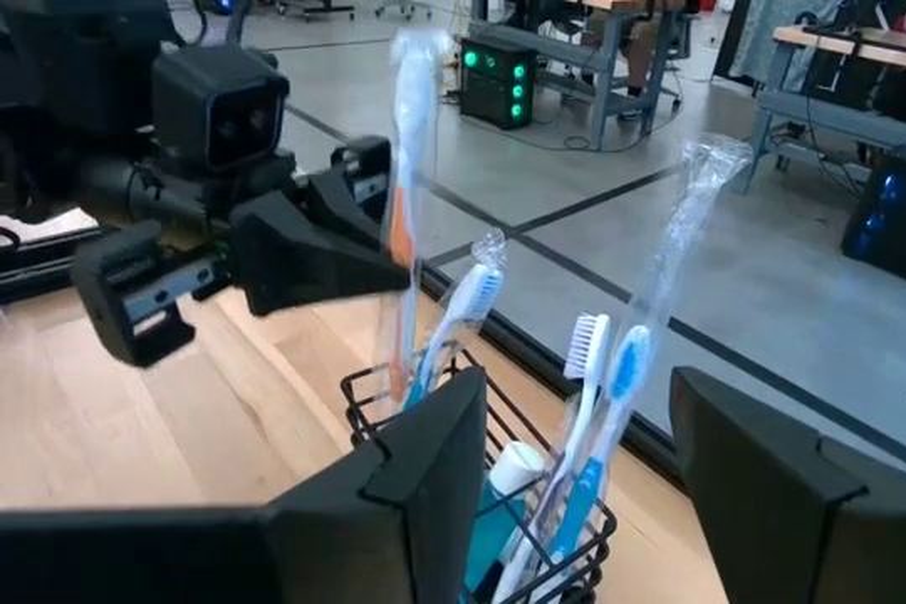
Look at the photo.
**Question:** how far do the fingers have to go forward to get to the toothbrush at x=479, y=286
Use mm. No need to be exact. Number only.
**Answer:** 138

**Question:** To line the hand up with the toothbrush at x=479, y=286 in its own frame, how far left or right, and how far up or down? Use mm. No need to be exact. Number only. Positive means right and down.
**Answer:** (-36, 27)

